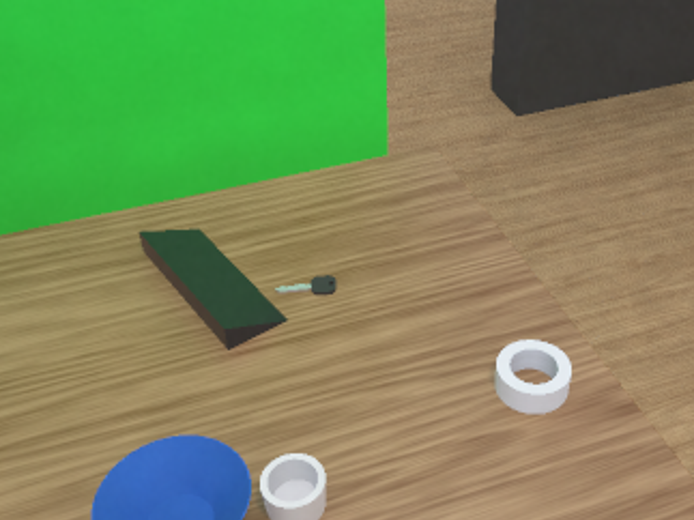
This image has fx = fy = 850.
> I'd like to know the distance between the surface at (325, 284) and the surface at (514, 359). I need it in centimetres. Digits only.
16
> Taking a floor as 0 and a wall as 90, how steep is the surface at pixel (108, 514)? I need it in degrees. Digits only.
47
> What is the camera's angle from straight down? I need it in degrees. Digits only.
51
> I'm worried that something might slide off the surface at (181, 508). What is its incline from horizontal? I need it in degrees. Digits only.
0
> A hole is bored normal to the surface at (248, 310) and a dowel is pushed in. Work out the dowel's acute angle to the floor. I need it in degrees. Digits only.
68
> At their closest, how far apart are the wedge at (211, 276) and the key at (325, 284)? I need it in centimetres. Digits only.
1
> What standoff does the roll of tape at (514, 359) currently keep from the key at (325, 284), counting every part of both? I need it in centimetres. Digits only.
14
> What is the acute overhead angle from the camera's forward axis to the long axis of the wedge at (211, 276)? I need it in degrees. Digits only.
32
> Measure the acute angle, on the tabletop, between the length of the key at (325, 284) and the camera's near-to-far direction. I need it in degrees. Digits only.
87
